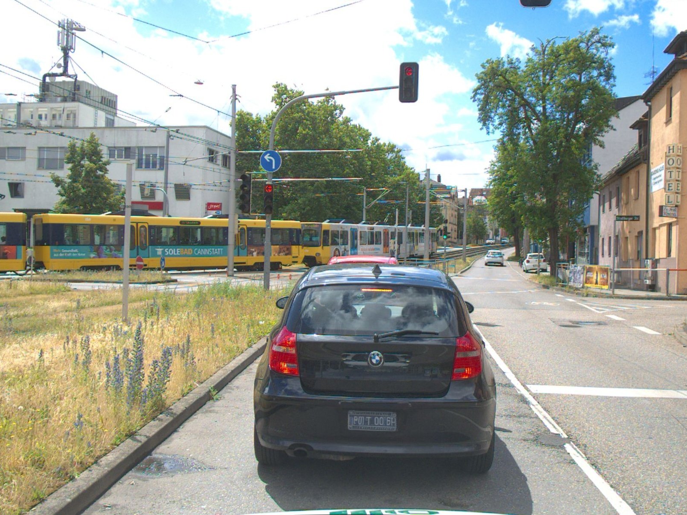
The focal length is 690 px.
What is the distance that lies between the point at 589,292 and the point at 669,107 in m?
8.17

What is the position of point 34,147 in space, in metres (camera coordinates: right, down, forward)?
(-32.30, -10.92, 72.68)

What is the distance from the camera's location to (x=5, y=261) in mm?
37398

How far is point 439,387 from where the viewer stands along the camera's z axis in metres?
4.38

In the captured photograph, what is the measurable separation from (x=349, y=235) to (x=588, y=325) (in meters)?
42.2

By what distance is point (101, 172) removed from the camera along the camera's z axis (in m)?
62.8

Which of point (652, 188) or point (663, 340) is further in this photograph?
point (652, 188)

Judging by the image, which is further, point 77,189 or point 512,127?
point 77,189

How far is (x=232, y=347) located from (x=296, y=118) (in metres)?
66.0

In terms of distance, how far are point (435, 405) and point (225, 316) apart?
8934mm

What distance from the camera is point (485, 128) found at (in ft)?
126

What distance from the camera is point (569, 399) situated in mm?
7438

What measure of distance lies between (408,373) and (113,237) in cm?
4178

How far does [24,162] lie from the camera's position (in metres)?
73.0

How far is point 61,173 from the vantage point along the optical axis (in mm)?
71983

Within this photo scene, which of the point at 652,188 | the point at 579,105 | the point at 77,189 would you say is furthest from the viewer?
the point at 77,189

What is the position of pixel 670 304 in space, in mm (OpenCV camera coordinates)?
(10623, 1439, 22439)

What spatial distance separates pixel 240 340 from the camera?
10.4 meters

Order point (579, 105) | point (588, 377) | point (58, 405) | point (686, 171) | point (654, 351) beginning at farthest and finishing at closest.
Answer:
point (579, 105)
point (686, 171)
point (654, 351)
point (588, 377)
point (58, 405)

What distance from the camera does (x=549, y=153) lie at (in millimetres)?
36267

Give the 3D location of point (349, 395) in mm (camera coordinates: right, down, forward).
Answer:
(39, 813, 4307)

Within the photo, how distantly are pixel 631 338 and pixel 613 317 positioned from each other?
15.0ft

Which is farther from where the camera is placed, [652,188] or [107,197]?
[107,197]
